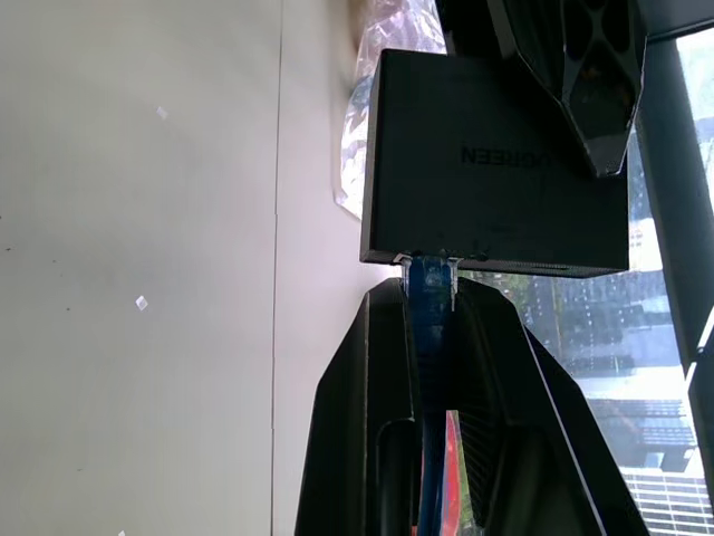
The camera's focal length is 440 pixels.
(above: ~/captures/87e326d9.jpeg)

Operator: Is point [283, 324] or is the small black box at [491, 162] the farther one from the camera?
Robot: point [283, 324]
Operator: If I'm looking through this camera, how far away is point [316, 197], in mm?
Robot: 384 millimetres
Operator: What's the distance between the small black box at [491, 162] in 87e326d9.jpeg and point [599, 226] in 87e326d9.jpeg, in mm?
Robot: 30 millimetres
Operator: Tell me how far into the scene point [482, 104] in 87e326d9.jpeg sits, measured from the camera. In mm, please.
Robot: 99 millimetres
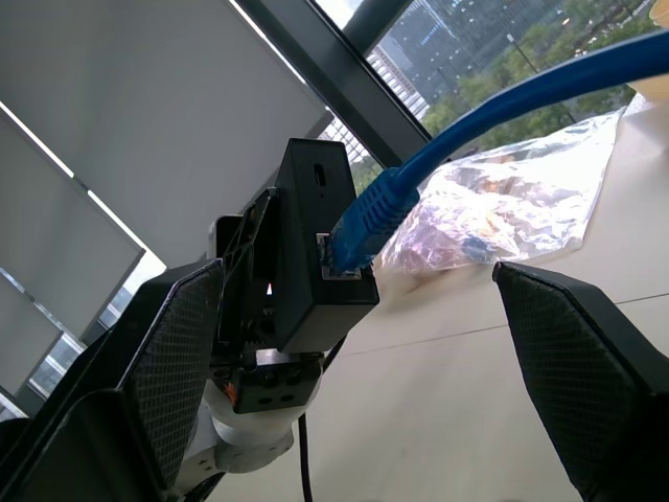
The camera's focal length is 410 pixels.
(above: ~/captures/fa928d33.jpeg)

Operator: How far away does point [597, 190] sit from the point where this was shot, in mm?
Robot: 393 millimetres
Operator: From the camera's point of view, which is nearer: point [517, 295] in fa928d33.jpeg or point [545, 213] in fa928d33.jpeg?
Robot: point [517, 295] in fa928d33.jpeg
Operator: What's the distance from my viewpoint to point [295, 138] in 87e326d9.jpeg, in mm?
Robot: 364 millimetres
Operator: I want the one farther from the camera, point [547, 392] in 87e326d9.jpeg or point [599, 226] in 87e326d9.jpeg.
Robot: point [599, 226] in 87e326d9.jpeg
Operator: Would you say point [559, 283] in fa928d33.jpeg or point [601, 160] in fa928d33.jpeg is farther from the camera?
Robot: point [601, 160] in fa928d33.jpeg
